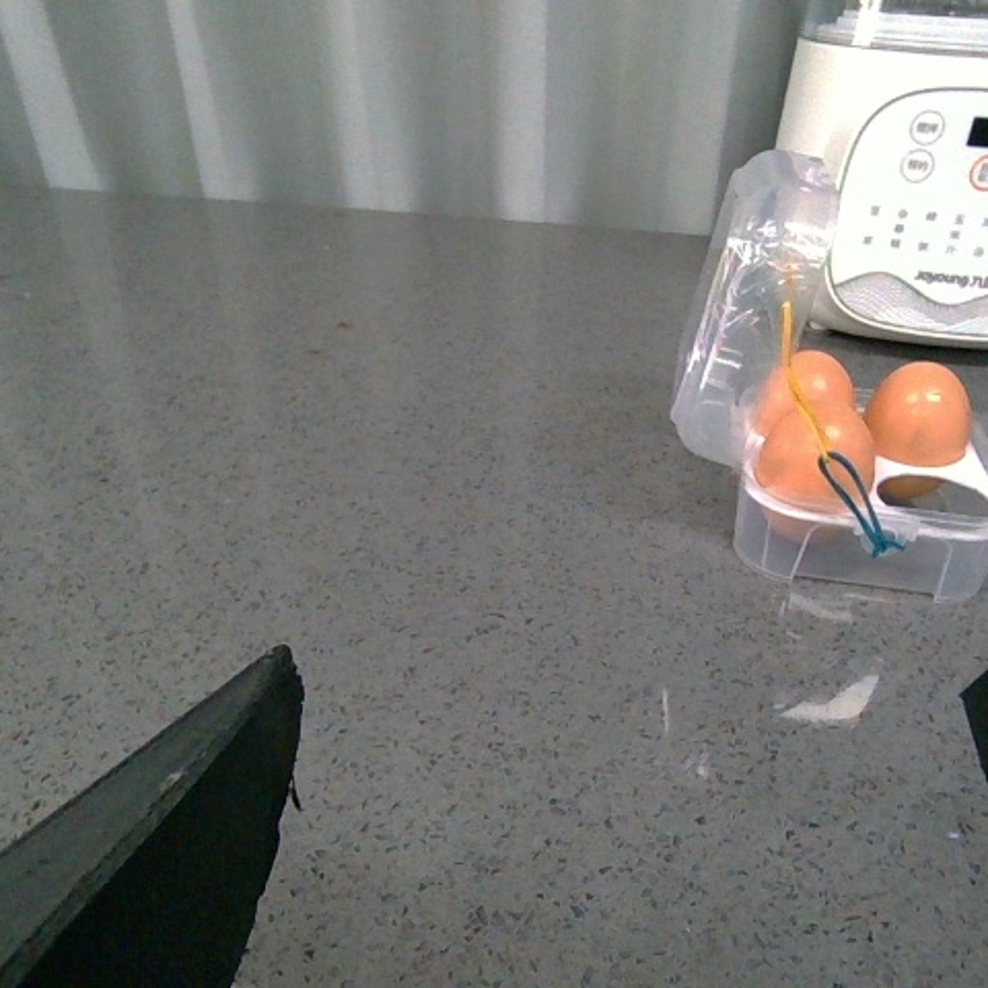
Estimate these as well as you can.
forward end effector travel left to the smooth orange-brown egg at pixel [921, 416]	220 millimetres
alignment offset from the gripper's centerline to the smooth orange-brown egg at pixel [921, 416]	Right by 134 millimetres, down by 62 millimetres
